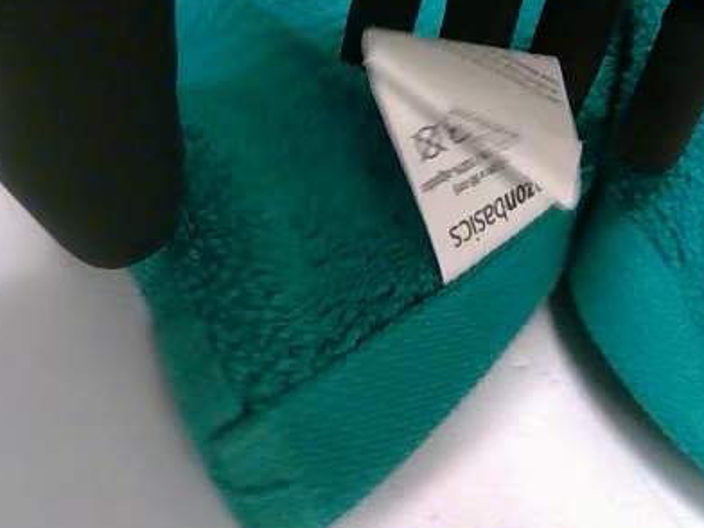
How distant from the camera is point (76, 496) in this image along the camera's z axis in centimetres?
9.8

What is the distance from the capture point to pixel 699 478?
5.81 inches

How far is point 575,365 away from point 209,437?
81 mm

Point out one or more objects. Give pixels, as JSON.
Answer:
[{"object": "white label", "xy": [480, 149]}]

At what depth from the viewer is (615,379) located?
0.499 feet

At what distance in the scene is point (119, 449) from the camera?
0.339 ft

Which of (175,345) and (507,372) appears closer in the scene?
(175,345)

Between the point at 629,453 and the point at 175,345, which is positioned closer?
the point at 175,345

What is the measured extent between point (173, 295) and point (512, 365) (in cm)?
6.7

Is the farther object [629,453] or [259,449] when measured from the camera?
[629,453]

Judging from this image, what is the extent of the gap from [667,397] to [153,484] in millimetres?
103

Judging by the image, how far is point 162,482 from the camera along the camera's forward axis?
0.339 feet

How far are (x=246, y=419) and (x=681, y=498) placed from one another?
9.3 centimetres

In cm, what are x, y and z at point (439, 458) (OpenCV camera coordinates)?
(1.5, 3.3, 12.2)

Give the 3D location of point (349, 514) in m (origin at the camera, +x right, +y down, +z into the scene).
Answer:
(0.000, 0.038, 0.110)

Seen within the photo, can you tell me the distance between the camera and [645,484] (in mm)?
140

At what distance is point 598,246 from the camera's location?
15.4cm

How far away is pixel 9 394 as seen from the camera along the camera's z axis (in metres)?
0.103
